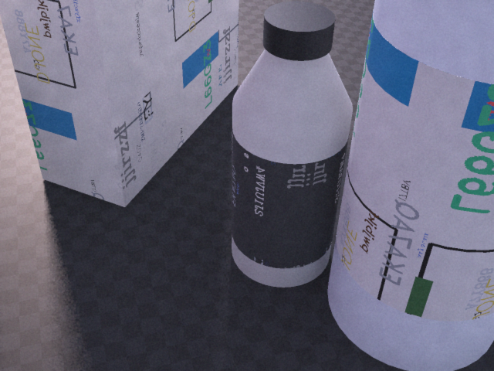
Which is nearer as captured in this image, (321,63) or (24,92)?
(321,63)

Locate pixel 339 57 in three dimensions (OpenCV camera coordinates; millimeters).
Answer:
(80, -111, 519)

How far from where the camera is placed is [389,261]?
9.76 inches

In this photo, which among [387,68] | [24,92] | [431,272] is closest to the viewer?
[387,68]

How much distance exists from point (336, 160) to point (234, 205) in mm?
62

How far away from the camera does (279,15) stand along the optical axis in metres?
0.251

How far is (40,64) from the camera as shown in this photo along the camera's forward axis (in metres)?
0.321

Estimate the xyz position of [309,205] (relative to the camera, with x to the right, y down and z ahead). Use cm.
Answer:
(3.0, 1.0, 28.4)

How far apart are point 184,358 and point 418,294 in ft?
0.376

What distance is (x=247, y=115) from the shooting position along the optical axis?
264 mm

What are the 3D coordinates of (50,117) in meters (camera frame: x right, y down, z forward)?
(-0.114, -0.039, 0.344)

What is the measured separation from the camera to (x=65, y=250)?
338 mm

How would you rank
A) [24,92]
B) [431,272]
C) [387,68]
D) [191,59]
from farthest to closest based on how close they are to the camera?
[191,59], [24,92], [431,272], [387,68]

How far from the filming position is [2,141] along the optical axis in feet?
1.362

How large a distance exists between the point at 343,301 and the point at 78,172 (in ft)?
0.588

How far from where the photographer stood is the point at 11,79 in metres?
0.479

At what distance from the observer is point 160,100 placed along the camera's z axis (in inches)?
14.52

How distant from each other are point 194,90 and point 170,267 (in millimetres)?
137

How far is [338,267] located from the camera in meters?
0.288

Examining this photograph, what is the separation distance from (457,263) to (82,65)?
0.676 ft

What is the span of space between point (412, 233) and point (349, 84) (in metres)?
0.272

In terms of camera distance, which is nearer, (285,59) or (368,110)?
(368,110)
